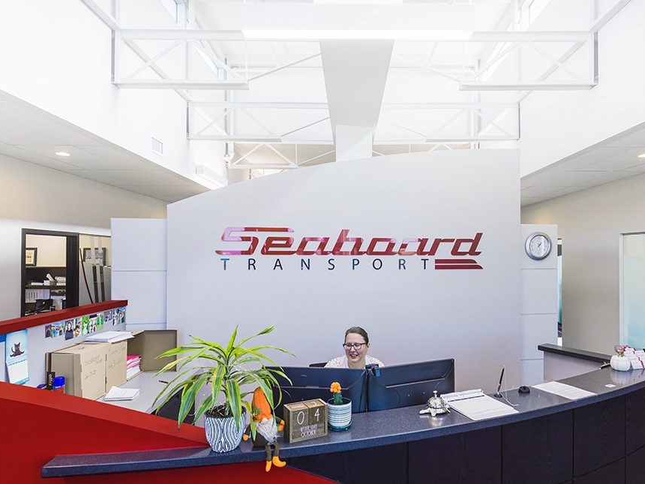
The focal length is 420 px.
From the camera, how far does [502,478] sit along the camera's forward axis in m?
2.18

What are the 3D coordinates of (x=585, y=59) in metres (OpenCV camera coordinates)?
(2.97, -2.06, 4.59)

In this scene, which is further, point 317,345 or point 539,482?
point 317,345

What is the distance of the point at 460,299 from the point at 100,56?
14.5ft

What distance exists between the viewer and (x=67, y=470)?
1.72 metres

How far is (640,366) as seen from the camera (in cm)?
296

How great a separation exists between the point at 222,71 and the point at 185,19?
2.02 m

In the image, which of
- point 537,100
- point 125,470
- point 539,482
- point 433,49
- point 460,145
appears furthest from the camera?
point 460,145

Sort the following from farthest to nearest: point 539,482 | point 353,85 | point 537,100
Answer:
point 537,100 → point 353,85 → point 539,482

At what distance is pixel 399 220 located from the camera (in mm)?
4166

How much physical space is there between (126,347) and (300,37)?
2982 mm

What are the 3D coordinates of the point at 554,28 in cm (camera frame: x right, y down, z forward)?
(300, -275, 527)

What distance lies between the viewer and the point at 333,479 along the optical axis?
1901mm

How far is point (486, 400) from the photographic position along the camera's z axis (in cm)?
234

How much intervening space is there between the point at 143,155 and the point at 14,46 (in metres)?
2.06

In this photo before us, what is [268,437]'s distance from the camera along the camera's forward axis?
1.74 m

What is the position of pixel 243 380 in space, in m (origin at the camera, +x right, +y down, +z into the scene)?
(-0.33, 0.58, 1.77)

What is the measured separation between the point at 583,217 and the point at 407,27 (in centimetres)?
615

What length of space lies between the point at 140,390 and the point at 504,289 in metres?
3.50

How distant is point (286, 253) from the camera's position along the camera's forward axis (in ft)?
13.8

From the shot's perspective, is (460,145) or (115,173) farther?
(460,145)

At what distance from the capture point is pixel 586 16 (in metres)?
4.55
